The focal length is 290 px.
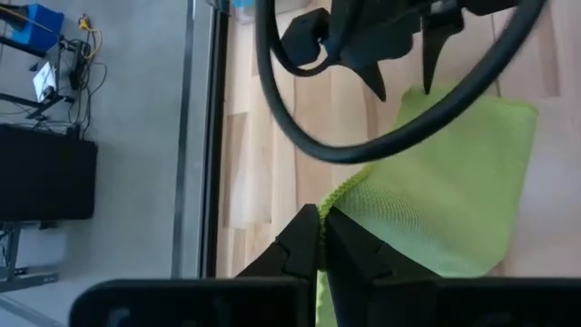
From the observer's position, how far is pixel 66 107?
105.65 inches

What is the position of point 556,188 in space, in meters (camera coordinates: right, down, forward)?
(0.228, 0.019, 0.252)

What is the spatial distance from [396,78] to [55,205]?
246.9 cm

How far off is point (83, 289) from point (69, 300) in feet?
0.693

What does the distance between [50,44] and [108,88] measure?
1.052 meters

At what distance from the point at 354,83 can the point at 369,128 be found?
0.061 meters

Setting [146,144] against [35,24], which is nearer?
[146,144]

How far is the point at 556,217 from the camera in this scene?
0.249m

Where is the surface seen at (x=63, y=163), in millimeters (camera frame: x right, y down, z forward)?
(-1668, -22, 2109)

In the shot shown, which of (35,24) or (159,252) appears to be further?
(35,24)

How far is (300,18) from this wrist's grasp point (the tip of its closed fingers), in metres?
0.223

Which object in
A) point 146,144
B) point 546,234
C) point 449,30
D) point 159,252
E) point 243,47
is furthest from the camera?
point 146,144

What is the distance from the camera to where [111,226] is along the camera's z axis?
2102mm

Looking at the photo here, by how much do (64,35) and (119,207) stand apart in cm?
208.9

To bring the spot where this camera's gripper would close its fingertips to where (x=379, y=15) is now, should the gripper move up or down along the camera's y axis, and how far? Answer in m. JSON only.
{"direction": "up", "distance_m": 0.107}

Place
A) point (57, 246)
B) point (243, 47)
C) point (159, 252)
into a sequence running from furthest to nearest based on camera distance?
1. point (57, 246)
2. point (159, 252)
3. point (243, 47)

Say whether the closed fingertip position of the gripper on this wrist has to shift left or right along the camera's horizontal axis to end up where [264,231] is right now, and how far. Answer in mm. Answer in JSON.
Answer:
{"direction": "left", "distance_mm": 49}

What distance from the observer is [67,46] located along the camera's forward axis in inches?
106.17

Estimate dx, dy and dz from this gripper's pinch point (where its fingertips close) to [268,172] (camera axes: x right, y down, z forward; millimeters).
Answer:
(-44, -11, 299)

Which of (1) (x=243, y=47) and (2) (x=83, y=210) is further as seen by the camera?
(2) (x=83, y=210)

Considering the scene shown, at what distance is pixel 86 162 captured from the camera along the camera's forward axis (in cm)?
225.4

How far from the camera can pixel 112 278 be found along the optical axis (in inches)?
79.50

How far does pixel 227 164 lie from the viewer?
44.9 centimetres

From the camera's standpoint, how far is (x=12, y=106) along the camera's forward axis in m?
2.753

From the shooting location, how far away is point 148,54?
2.159 meters

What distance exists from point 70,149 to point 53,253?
0.999 m

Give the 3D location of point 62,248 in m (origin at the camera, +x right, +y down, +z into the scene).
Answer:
(-1.915, 0.683, 2.412)
